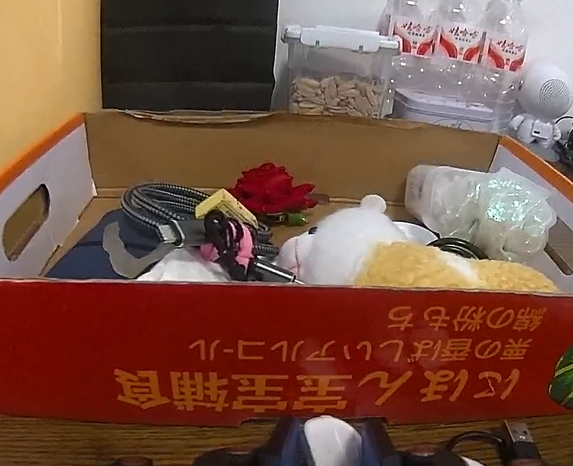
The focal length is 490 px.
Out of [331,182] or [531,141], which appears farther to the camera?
[531,141]

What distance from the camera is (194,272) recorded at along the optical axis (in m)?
0.201

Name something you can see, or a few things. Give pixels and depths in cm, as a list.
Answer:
- red cardboard box [269, 357]: 15.4 cm
- yellow thermos [24, 32]: 32.9 cm
- plush toy [400, 261]: 18.4 cm

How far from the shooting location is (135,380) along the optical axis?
0.158 m

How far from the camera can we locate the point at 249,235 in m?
0.231

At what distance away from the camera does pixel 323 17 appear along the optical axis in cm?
57.4

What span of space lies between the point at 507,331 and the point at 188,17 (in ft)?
1.448

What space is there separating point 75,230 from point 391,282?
233 mm

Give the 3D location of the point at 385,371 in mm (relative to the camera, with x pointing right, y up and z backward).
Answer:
(34, -48, -161)

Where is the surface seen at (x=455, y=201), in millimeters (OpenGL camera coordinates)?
(87, 18, -243)

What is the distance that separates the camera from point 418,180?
1.051ft

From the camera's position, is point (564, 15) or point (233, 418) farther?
point (564, 15)

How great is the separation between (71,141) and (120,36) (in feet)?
0.713

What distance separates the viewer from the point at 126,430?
170 millimetres

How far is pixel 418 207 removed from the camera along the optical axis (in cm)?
30.9

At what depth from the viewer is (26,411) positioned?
167 millimetres

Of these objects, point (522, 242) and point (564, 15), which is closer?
point (522, 242)

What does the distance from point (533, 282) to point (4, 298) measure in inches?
8.04
